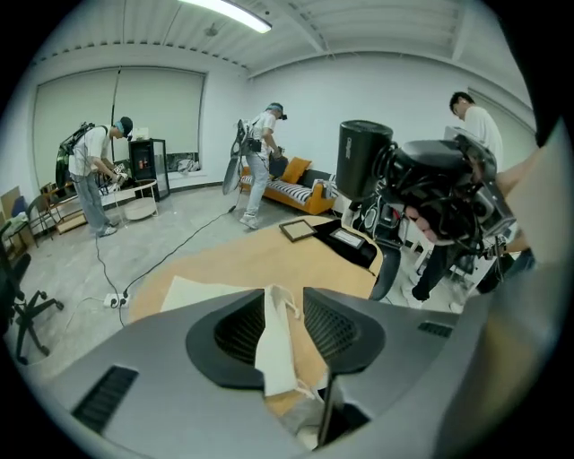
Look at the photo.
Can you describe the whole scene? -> This is a wide fisheye view of a bright room with white walls, seen from just behind a dark gripper over a light wooden table. Several people are standing around the room, and there is a sofa with orange cushions against the wall. A pale cloth and some small frame-like items lie on the table, and cables run across the grey floor.
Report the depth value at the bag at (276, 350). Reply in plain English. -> Around 0.19 m.
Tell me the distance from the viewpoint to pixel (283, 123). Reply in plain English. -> It's about 2.16 m away.
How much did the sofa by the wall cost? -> The photo doesn't show the sofa's price, so I can't tell.
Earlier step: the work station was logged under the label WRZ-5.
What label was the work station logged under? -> WRZ-5
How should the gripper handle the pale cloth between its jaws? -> Hold it gently but firmly and move it slowly so it doesn't snag or get pulled out of shape.
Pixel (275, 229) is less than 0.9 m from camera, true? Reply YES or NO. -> YES
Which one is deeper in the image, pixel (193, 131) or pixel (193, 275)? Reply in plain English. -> Pixel (193, 131) is the more distant one.
